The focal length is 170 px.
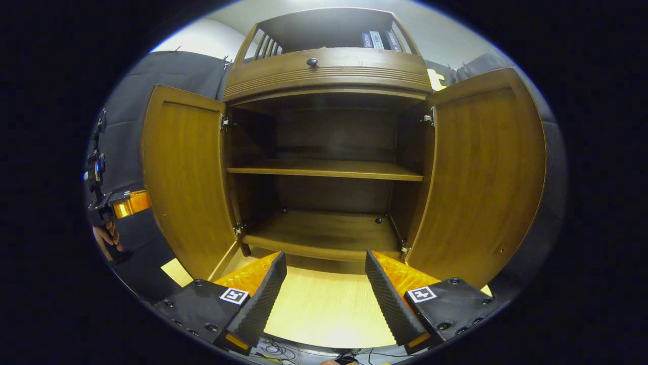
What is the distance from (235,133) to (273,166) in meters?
0.19

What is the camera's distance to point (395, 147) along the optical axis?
63.4 centimetres

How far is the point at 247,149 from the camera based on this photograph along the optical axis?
0.51 metres

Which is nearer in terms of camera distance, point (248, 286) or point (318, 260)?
point (248, 286)

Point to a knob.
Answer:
(312, 62)

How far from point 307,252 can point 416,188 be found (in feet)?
1.27

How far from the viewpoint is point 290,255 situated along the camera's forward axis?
22.32 inches

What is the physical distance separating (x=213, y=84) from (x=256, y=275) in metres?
1.35

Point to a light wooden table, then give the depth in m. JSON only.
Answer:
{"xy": [324, 309], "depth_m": 0.317}

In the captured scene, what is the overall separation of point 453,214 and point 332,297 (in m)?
0.40

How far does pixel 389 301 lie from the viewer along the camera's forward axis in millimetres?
71

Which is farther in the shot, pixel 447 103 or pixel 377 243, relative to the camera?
pixel 377 243

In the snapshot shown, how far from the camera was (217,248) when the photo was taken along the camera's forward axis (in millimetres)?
362

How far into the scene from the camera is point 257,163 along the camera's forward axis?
48.4 cm

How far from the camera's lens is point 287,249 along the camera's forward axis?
1.585ft

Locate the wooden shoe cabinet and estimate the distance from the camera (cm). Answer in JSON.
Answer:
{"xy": [324, 170], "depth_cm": 37.4}

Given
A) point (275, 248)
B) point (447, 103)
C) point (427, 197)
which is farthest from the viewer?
point (275, 248)

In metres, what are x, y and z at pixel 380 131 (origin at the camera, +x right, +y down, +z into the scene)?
(0.237, -0.266, 0.622)

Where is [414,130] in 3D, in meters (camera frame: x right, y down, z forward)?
(0.264, -0.186, 0.399)

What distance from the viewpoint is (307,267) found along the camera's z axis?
505 mm
